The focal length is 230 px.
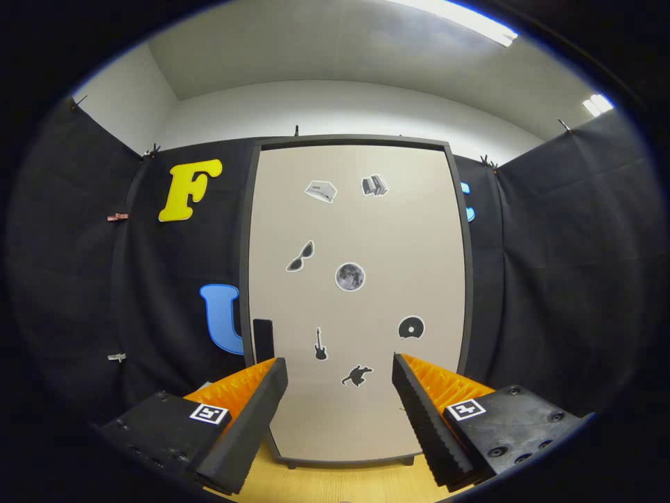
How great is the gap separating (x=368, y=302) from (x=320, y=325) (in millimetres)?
72

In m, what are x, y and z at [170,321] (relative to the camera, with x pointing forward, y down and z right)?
(0.653, 0.287, -0.615)

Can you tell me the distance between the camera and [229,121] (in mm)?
857

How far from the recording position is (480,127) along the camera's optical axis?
3.304 feet

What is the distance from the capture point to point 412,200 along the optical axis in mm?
303

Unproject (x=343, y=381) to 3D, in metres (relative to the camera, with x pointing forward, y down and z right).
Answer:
(0.270, 0.205, 0.010)

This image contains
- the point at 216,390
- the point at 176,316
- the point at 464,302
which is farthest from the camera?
the point at 176,316

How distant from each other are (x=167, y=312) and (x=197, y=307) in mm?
145

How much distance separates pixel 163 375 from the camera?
59.1cm

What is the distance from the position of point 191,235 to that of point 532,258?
1.418 m

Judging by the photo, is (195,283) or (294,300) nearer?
(294,300)

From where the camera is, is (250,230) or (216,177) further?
(216,177)

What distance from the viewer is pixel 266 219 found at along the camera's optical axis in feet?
1.006

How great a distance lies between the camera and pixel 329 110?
90.6 centimetres

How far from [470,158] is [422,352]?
1139mm

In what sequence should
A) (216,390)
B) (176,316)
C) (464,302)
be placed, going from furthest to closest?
(176,316) → (464,302) → (216,390)

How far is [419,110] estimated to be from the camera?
0.975 metres

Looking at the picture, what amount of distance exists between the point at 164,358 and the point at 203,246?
21.64 inches

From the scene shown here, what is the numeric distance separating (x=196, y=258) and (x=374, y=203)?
69.7 cm

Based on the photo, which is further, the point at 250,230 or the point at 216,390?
the point at 250,230

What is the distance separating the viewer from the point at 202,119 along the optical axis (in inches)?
33.73

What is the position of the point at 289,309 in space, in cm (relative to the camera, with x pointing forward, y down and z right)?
(28.8, 8.7, -5.9)

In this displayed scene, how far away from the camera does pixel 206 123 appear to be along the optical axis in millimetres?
851
